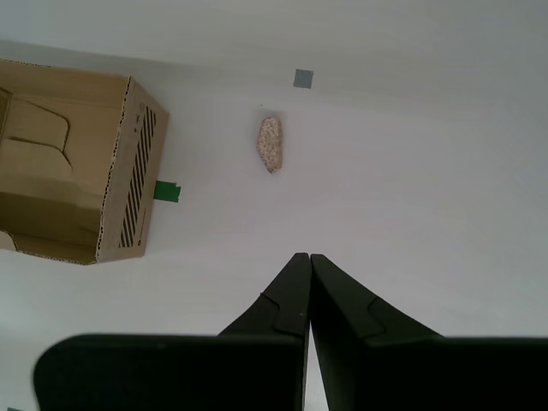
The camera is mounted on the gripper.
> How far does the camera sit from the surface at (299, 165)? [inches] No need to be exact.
Roughly 18 in.
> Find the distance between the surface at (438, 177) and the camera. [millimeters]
That's 445 mm.
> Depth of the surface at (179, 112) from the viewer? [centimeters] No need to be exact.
The camera is 47 cm from the surface at (179, 112).
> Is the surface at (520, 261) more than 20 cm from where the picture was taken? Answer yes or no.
Yes.
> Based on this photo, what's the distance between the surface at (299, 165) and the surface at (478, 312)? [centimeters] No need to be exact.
Just about 30 cm.
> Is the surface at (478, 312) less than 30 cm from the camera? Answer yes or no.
No.
